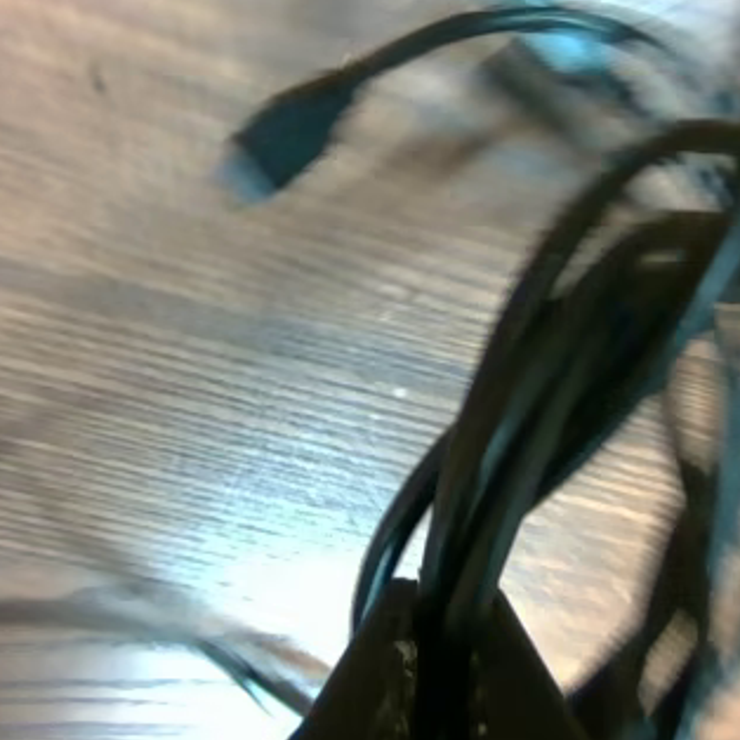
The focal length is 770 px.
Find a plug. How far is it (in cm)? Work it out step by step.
Position in the image: (286, 135)
Endpoints: (232, 187), (350, 75)
Span in the image = √((350 - 232)² + (187 - 75)²) = 163 px
Actual span ≈ 4.1 cm
Distance = focal length × actual span / span in the image = 770 × 4.1 / 163 = 19.4 cm
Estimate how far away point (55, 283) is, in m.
0.20
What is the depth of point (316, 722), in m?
0.06
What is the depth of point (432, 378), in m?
0.22
